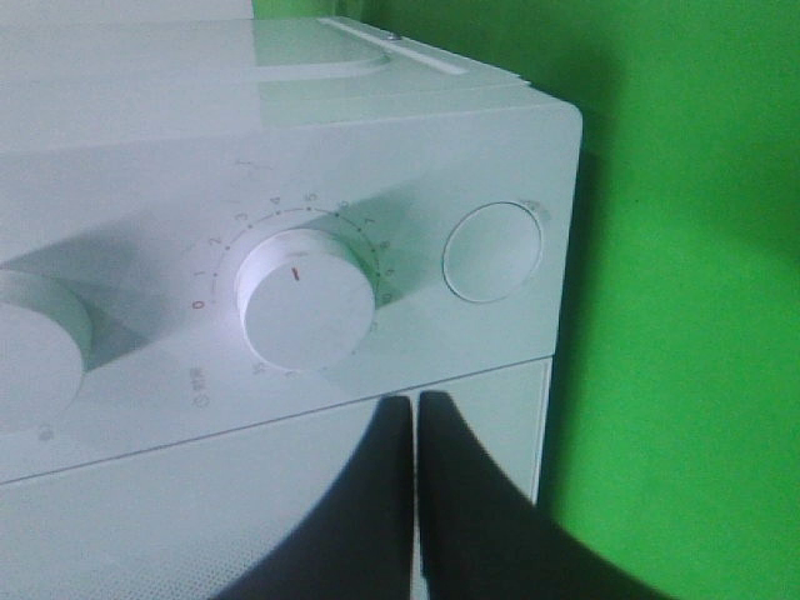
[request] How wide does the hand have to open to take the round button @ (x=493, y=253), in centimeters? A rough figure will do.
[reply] Just about 3 cm.
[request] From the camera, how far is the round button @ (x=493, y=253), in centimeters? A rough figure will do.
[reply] I'd estimate 20 cm.
